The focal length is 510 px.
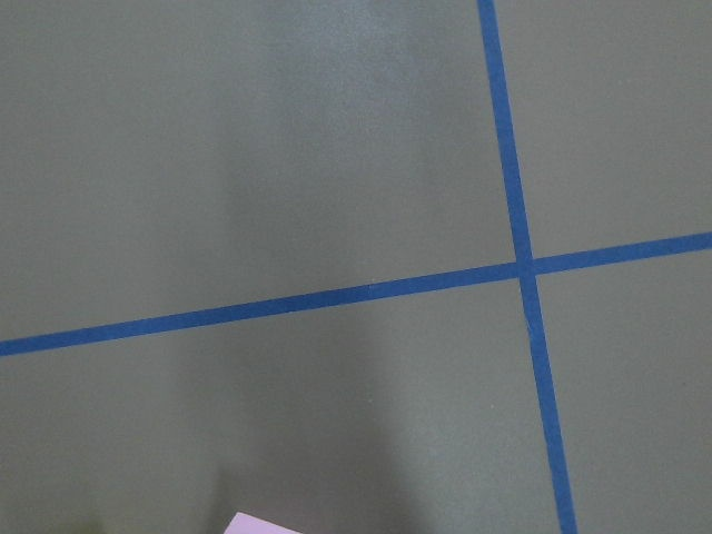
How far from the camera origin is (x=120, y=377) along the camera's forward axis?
359mm

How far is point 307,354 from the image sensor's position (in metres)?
0.346

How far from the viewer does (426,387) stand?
13.30 inches

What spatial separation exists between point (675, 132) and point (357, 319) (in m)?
0.232

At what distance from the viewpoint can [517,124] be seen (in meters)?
0.329

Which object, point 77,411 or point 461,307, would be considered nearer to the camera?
point 461,307

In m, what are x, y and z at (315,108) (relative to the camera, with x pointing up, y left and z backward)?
(0.104, 0.027, -0.342)

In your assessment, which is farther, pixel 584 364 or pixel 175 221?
pixel 175 221

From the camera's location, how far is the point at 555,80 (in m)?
0.326

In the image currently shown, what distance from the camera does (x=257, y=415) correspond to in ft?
1.147

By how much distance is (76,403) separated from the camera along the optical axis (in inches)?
14.27

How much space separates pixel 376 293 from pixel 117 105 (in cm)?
22.2

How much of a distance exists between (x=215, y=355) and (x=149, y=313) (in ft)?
0.180

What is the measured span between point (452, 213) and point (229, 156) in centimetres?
15.4

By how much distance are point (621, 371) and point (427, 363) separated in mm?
122

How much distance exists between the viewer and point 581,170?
0.325 meters

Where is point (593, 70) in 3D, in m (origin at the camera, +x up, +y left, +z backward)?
(0.123, -0.150, -0.324)

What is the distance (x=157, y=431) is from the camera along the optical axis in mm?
357

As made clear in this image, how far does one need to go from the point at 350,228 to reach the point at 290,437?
147 millimetres

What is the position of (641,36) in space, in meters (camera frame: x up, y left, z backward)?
(0.144, -0.179, -0.320)
